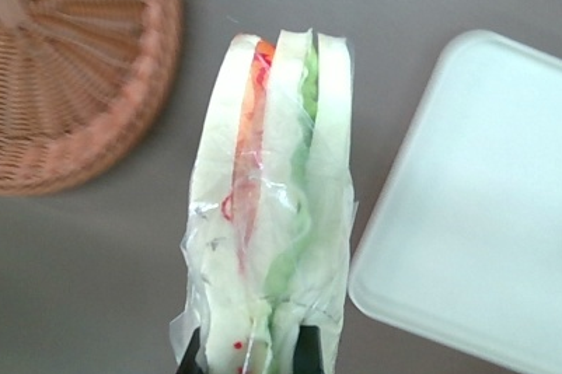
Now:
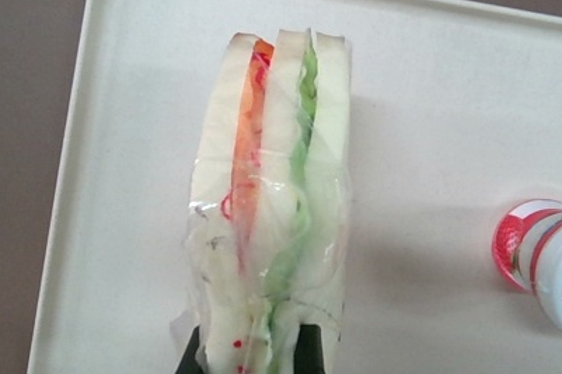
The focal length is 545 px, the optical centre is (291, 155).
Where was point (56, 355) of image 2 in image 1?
[362, 265]
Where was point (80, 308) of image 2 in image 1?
[383, 241]
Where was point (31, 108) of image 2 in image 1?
[380, 114]
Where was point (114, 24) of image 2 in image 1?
[450, 74]
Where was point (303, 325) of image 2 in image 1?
on the gripper
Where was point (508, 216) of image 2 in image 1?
out of view
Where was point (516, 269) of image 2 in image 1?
out of view
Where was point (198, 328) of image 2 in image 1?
on the gripper
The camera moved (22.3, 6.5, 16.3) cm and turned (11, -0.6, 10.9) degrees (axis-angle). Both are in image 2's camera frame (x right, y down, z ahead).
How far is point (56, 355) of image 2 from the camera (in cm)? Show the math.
Same point in image 1: (362, 265)
Lens distortion: small
Without the rotation = (362, 265) rotated by (-11, 0.6, -10.9) degrees = (403, 362)
Disparity in x = 403 - 56 = 347 px
Pixels from centre = 403 - 291 = 112 px
Depth = (focal length · move right - pixels from centre · move ahead) / disparity = (545 · 22.3 - 112 · 16.3) / 347 = (12153.5 - 1825.6) / 347 = 10327.9 / 347 = 29.8 cm
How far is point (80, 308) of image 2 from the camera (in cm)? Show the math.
Same point in image 1: (383, 241)
Lens distortion: small
Without the rotation = (383, 241) rotated by (-11, 0.6, -10.9) degrees = (419, 332)
Disparity in x = 419 - 80 = 339 px
Pixels from centre = 419 - 291 = 128 px
Depth = (focal length · move right - pixels from centre · move ahead) / disparity = (545 · 22.3 - 128 · 16.3) / 339 = (12153.5 - 2086.4) / 339 = 10067.1 / 339 = 29.7 cm
